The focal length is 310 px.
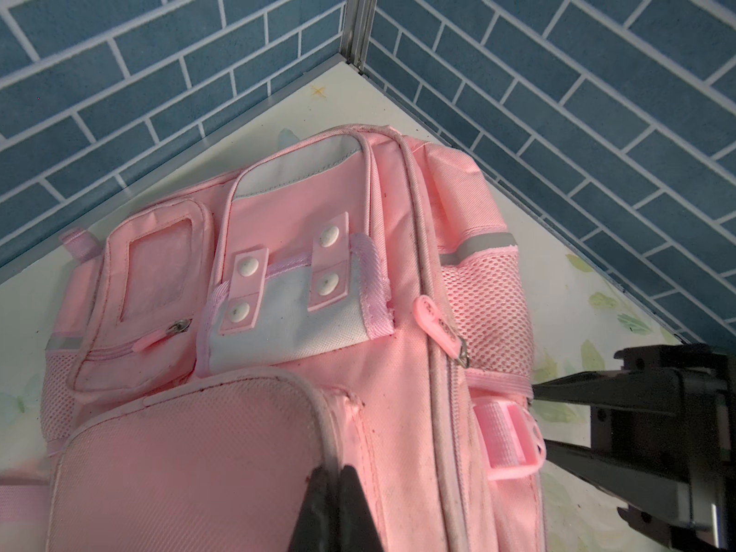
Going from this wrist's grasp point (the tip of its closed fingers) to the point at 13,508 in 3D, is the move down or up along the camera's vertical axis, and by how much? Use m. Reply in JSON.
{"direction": "down", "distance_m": 0.130}

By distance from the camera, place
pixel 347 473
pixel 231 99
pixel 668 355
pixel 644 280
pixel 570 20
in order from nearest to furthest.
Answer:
1. pixel 347 473
2. pixel 668 355
3. pixel 570 20
4. pixel 231 99
5. pixel 644 280

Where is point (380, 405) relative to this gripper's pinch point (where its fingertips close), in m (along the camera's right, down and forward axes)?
(0.015, -0.003, 0.042)

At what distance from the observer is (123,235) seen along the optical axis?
28.6 centimetres

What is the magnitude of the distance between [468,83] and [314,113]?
22.9 centimetres

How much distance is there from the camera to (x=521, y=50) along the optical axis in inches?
16.69

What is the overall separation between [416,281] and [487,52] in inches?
16.40

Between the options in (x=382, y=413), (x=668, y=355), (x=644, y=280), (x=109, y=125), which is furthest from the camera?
(x=644, y=280)

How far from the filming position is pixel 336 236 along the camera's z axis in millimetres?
192

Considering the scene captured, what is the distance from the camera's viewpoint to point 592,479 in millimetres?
193

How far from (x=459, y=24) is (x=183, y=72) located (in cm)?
35.8

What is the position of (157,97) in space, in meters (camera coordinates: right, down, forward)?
(-0.242, -0.191, 0.340)

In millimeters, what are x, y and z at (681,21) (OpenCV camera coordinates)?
(288, -222, 341)

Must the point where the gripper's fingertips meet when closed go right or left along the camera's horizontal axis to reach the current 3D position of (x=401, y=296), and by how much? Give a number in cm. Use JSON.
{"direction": "right", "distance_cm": 2.7}

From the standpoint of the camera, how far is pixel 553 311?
43.0 cm

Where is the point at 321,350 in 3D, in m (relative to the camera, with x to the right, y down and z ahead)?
(-0.024, 0.036, 0.153)

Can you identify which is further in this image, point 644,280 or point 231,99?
point 644,280

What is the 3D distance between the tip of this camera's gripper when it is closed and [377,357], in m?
0.059

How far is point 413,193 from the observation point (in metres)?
0.203

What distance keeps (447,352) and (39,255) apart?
43.9 cm

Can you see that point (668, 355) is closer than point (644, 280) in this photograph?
Yes

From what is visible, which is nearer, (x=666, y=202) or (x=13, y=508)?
(x=13, y=508)

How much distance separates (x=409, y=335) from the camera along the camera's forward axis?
15.1 centimetres

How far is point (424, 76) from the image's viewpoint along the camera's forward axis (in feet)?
1.695

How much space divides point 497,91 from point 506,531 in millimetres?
487

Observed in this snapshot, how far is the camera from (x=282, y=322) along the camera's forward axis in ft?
0.554

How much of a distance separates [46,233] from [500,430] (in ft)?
1.577
